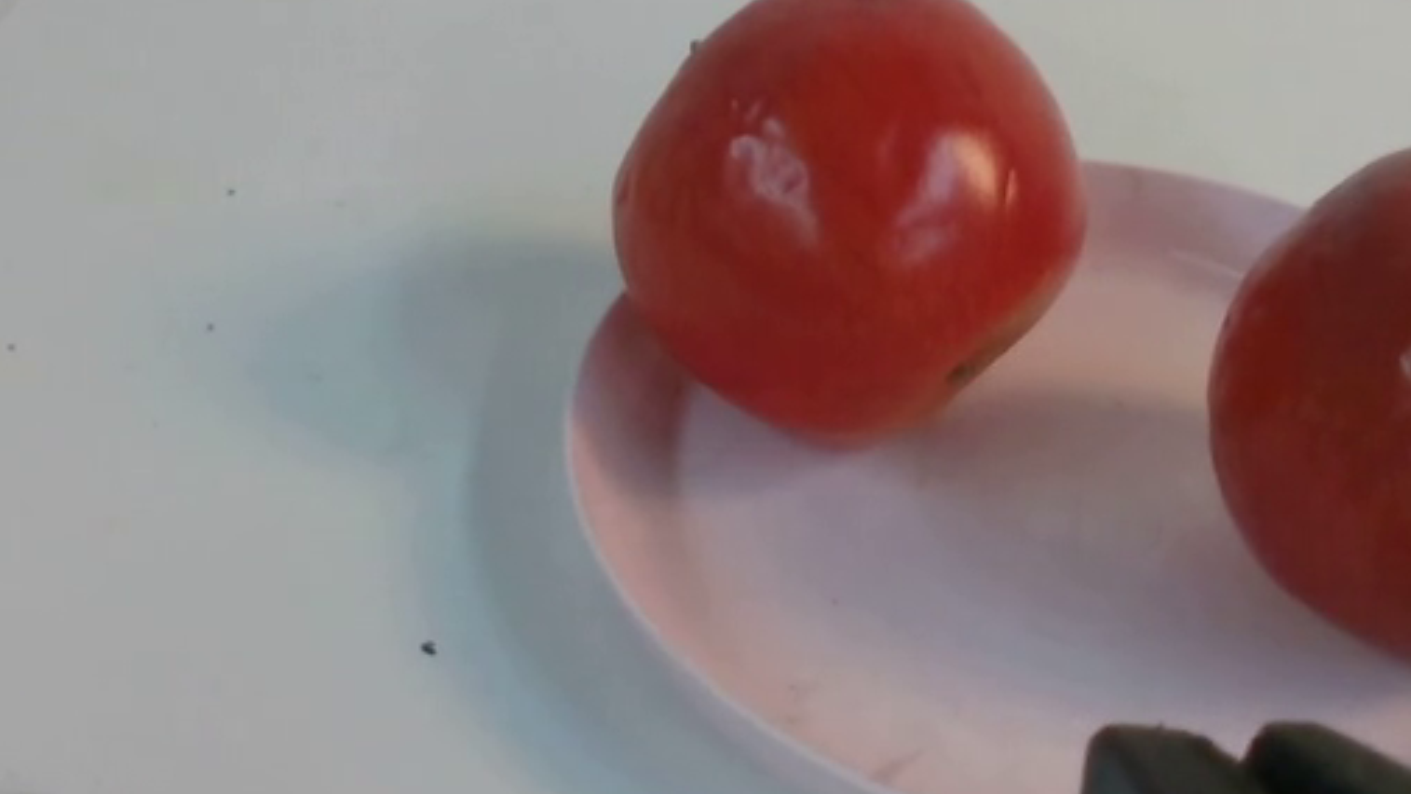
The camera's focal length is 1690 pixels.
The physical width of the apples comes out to 77 mm.
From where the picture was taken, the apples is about 274 mm away.
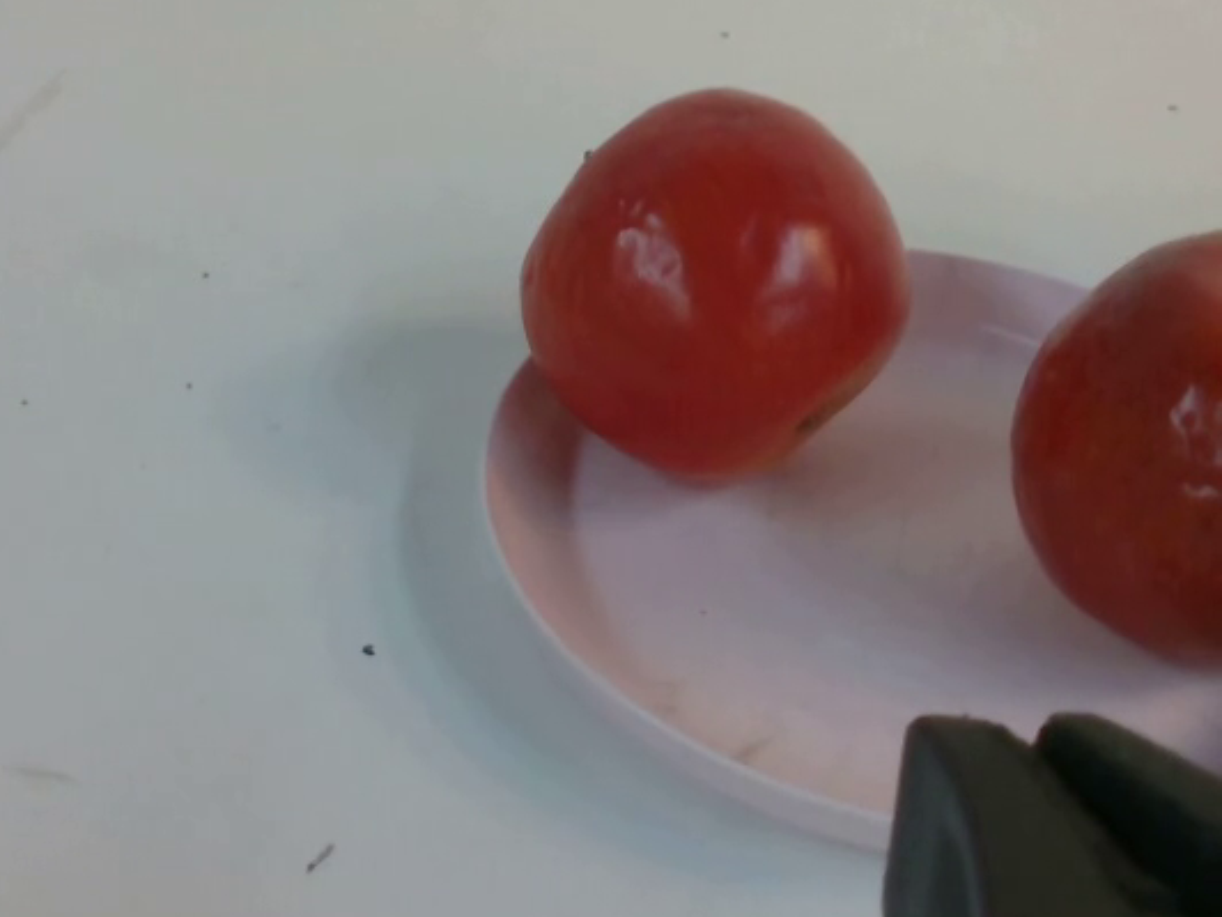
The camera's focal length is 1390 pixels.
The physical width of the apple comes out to 77 mm.
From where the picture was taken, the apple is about 273 mm away.
